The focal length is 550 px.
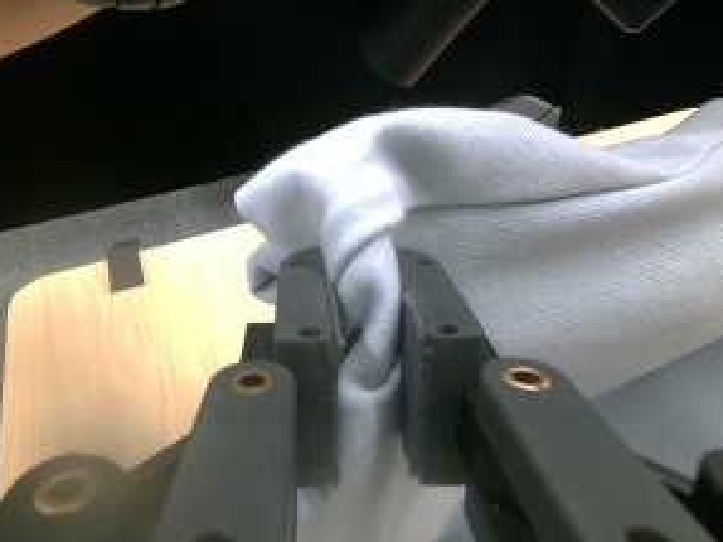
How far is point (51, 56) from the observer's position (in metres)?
1.104

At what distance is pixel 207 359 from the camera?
0.286 metres

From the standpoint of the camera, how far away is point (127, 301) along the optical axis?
1.057 feet

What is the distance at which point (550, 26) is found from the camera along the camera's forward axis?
1595 mm

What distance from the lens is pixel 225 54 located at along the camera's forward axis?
1.224m

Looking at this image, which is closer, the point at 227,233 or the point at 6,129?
the point at 227,233

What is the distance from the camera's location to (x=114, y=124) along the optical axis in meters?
1.233

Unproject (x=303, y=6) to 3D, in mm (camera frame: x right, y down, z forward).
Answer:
(-132, -598, 1217)

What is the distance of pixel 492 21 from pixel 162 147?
3.148ft

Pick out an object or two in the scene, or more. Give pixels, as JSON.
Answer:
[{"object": "fabric", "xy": [366, 213]}]

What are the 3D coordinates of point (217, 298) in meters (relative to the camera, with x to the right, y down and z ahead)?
(-0.087, 0.017, 0.324)

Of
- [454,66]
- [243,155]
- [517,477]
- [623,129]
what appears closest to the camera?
[517,477]

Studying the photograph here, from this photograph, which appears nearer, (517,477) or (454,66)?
(517,477)

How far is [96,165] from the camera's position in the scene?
4.182ft

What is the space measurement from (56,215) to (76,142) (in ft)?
0.700

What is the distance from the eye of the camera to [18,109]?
1.141 m

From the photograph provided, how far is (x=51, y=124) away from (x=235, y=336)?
3.787 feet

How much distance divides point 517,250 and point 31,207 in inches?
57.52
